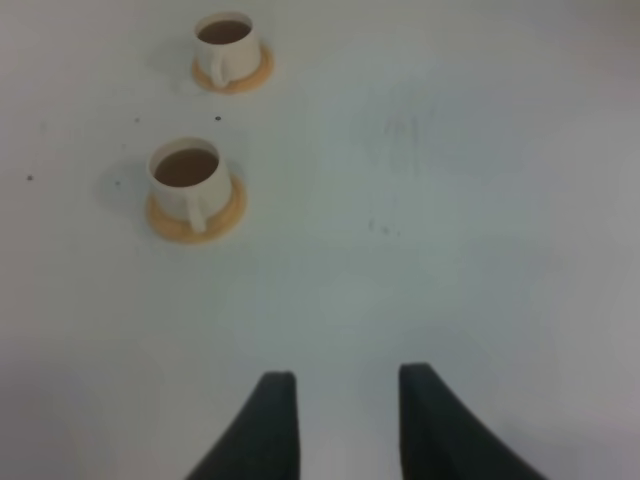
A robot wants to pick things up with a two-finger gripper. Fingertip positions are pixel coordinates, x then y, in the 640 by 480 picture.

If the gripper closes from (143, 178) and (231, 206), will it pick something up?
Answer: Yes

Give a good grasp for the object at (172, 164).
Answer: [[141, 199], [241, 174]]

